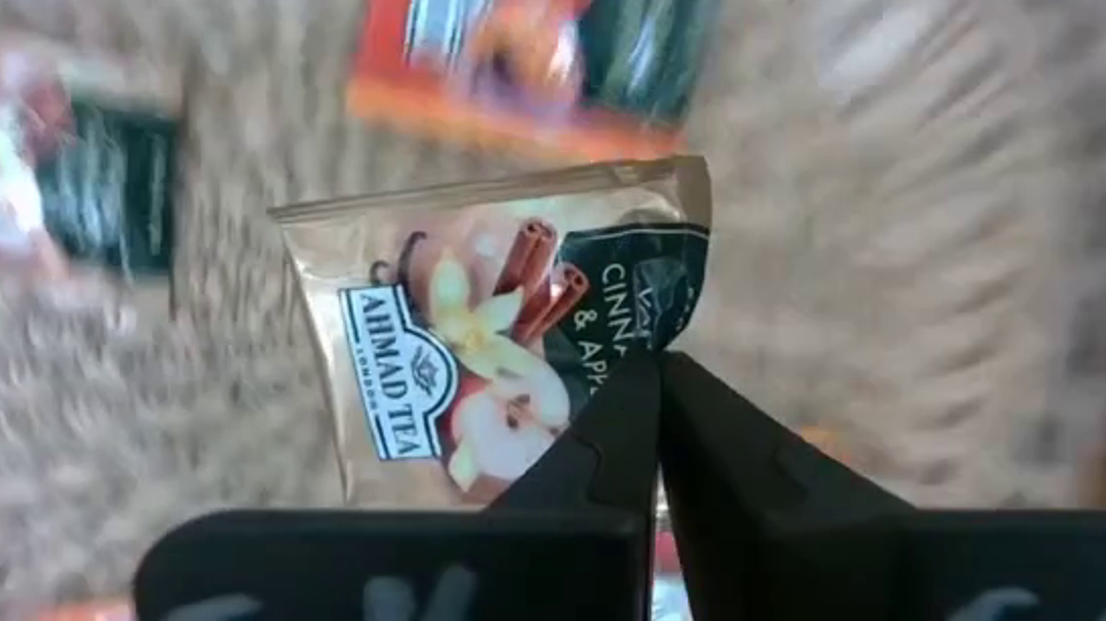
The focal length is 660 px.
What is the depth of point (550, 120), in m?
0.152
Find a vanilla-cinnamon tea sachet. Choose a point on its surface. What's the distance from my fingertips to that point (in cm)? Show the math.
Where the fingertips would meet: at (658, 372), depth: about 10.9 cm
Vanilla-cinnamon tea sachet: at (490, 287), depth: about 11.0 cm
Forward = object depth - fingertip depth = 11.0 - 10.9 = 0.1 cm
Right of the fingertips: about -2.8 cm
Down from the fingertips: about -1.4 cm
Straight-line distance = sqrt(forward^2 + right^2 + down^2) = sqrt(0.1^2 + (-2.8)^2 + (-1.4)^2) = 3.1 cm
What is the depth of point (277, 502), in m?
0.175
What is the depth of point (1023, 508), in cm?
17.9
